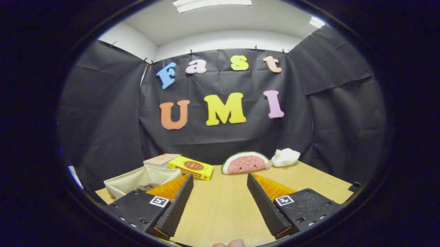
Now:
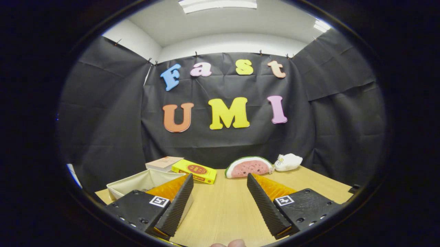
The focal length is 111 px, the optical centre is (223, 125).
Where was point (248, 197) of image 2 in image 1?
[244, 192]
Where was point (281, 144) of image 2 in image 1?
[278, 139]
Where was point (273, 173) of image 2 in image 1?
[270, 169]
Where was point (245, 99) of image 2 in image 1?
[241, 94]
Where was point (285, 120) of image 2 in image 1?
[282, 114]
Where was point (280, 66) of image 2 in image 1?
[276, 61]
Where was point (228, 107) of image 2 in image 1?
[224, 103]
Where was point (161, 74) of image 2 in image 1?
[157, 73]
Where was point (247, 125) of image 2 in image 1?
[243, 120]
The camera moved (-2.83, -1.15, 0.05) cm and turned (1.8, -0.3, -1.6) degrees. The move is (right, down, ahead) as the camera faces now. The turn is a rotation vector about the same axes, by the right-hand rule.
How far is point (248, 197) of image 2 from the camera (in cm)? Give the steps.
Same point in image 1: (244, 192)
Lens distortion: too large to triangulate
Depth ≈ 39.0 cm
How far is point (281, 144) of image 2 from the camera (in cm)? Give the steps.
Same point in image 1: (278, 139)
Lens distortion: too large to triangulate
Depth ≈ 95.5 cm
